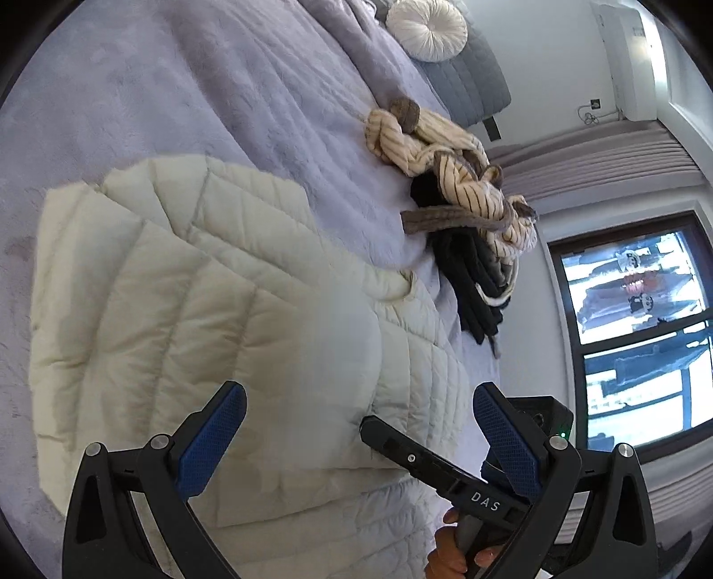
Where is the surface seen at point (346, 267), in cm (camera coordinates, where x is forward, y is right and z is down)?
(25.3, -1.2, -3.4)

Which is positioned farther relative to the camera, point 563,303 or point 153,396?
point 563,303

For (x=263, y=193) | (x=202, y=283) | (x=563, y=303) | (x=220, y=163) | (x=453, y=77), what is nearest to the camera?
(x=202, y=283)

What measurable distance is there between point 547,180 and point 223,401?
1825 millimetres

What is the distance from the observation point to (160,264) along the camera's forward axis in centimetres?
11.4

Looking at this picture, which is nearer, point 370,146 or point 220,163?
point 220,163

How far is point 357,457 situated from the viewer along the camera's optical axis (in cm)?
19.0

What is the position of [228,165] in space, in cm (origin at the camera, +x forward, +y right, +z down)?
(16.6, -9.4, -10.1)

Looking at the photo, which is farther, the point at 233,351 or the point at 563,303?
the point at 563,303

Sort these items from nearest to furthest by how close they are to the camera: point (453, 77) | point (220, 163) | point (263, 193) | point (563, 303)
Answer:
point (220, 163) → point (263, 193) → point (453, 77) → point (563, 303)

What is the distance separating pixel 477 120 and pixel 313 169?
157.6cm

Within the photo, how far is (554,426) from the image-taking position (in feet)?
0.497

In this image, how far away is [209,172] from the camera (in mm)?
151

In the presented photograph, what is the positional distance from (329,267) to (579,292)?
1.785 m

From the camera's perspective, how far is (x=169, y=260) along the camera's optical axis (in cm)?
11.8

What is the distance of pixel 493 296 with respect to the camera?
24.07 inches

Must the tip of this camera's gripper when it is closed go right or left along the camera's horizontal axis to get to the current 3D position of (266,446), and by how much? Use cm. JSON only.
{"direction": "left", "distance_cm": 5.4}

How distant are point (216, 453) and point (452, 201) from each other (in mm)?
495

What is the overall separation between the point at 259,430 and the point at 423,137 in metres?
0.634

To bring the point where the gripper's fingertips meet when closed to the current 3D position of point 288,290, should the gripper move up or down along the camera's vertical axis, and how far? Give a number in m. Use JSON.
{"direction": "up", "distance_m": 0.045}

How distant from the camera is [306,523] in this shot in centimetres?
14.9

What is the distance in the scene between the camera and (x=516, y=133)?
1.437m

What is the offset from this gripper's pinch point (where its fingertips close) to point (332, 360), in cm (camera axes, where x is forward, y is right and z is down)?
(7.0, -1.9, 0.6)

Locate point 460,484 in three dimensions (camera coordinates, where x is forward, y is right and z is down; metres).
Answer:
(0.135, 0.062, 0.110)

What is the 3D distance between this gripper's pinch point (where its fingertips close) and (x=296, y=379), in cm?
5.8

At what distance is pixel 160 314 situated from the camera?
0.369 feet

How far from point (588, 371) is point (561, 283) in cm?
54.5
